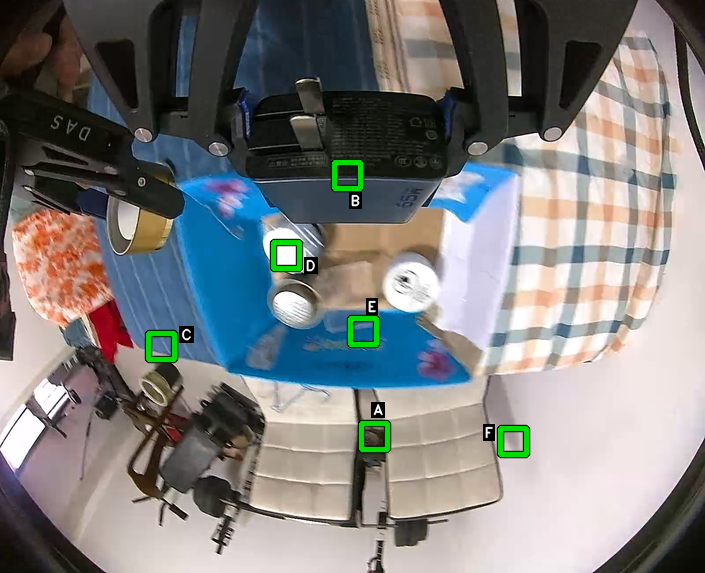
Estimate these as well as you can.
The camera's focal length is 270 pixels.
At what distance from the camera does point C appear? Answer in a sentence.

In camera coordinates, point C has a depth of 0.474 metres.

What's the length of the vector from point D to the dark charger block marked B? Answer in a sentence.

The actual distance between point D and the dark charger block marked B is close to 0.269 metres.

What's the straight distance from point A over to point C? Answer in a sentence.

From point A to point C it is 1.555 metres.

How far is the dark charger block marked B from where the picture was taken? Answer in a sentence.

In this image, the depth of the dark charger block marked B is roughly 0.068 metres.

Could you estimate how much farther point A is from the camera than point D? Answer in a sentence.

The camera's distance to point A is greater than its distance to point D by 1.250 metres.

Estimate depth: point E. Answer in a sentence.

The z-distance from the camera to point E is 0.364 metres.

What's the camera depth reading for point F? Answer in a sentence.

The distance between the lens and point F is 0.789 metres.

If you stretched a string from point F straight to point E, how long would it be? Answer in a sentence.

distance from point F to point E is roughly 0.979 metres

